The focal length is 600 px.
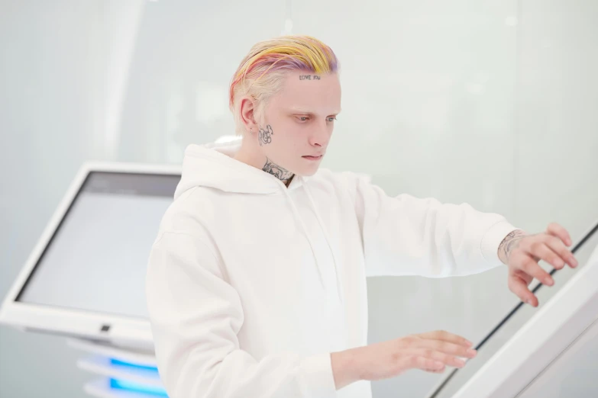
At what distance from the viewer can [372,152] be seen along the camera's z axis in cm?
234

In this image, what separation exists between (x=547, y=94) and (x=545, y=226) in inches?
18.3

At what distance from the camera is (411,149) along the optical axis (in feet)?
7.49

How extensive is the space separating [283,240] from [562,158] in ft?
4.17

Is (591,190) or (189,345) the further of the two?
(591,190)

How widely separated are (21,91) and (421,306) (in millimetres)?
2180

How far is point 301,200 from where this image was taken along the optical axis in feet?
4.52

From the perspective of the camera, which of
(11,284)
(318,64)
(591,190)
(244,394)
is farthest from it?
(11,284)

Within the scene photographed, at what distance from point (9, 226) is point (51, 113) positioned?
25.5 inches

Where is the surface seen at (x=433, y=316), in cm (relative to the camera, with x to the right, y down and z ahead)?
(52, 46, 231)

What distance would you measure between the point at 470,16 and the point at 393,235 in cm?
112

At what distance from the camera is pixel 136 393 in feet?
6.86

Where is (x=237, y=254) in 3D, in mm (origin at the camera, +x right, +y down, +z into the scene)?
(-124, 111, 1197)

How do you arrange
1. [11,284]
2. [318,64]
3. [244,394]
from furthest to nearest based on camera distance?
[11,284]
[318,64]
[244,394]

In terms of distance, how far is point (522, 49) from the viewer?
2.11 meters

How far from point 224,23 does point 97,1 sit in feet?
2.30

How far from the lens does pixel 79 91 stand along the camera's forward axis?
9.27ft

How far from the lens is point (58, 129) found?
290 cm

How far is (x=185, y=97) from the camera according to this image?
102 inches

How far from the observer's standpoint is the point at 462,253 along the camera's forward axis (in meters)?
1.31

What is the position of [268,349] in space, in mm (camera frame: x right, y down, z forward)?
(-61, 300, 1189)

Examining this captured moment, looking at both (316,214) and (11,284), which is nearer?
(316,214)

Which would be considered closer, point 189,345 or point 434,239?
point 189,345
